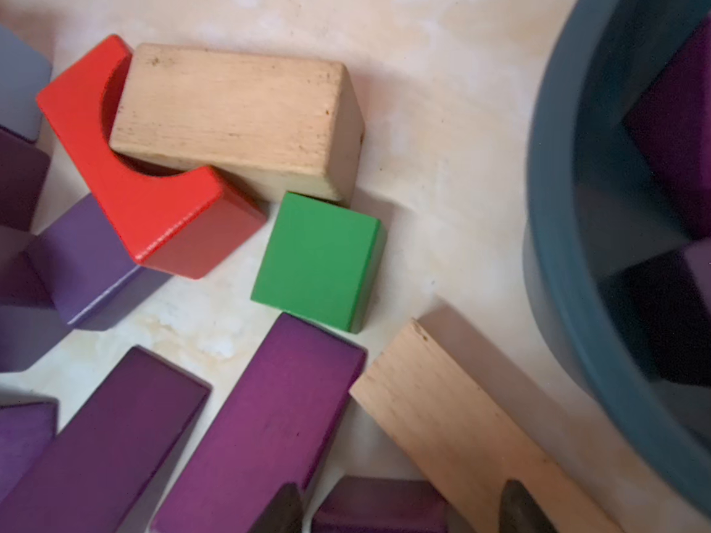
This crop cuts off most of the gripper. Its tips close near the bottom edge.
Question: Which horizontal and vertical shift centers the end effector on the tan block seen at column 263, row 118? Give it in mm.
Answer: Left: 35 millimeters, up: 73 millimeters.

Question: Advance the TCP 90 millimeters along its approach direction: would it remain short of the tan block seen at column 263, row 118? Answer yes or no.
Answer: No.

